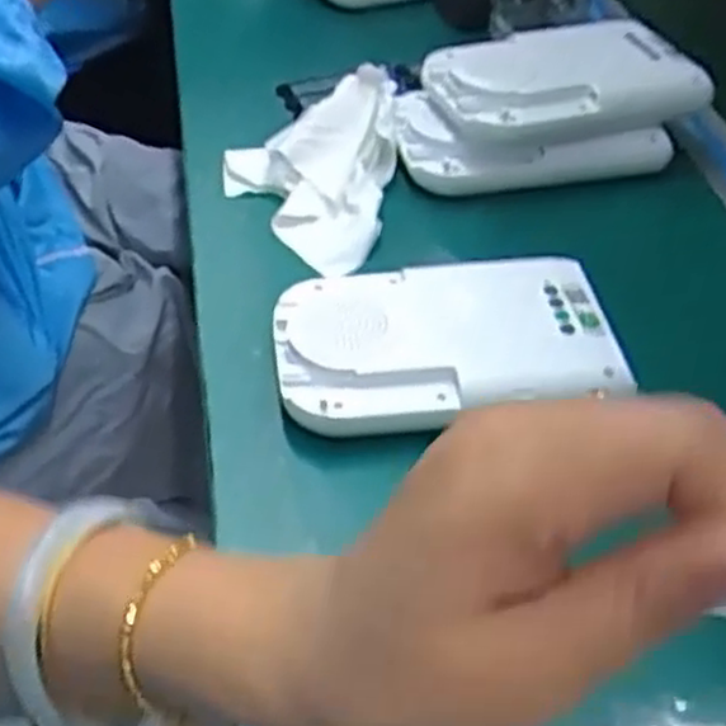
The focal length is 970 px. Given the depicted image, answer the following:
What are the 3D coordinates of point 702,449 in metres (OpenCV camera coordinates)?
(0.063, 0.016, 0.181)

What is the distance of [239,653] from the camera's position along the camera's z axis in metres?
0.23

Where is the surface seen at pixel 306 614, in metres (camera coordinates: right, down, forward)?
(-0.013, 0.059, 0.226)

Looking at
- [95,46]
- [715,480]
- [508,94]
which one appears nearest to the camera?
[715,480]

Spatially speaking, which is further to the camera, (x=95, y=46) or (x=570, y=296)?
(x=95, y=46)

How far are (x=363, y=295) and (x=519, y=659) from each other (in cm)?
28.7

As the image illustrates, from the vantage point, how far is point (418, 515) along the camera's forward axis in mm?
200

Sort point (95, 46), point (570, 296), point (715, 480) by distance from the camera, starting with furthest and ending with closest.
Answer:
point (95, 46) > point (570, 296) > point (715, 480)

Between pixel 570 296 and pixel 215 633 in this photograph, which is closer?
pixel 215 633

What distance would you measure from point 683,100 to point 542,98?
0.282ft

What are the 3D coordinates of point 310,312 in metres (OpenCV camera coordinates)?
(-0.025, -0.024, 0.463)

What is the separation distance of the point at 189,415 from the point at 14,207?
22.0cm

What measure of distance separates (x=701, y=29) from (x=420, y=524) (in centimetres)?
53.0

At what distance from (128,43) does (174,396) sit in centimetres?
42.1

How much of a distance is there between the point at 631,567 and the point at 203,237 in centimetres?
40.0

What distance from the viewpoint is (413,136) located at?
0.56m

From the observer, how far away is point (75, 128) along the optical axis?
2.841 feet

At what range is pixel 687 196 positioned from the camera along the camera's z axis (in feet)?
1.85

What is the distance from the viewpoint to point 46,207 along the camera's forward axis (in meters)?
0.80

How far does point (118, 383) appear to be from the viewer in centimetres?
78.8

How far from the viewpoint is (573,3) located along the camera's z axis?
0.65 metres

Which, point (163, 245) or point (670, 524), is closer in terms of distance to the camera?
point (670, 524)

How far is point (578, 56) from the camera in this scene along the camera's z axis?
552mm
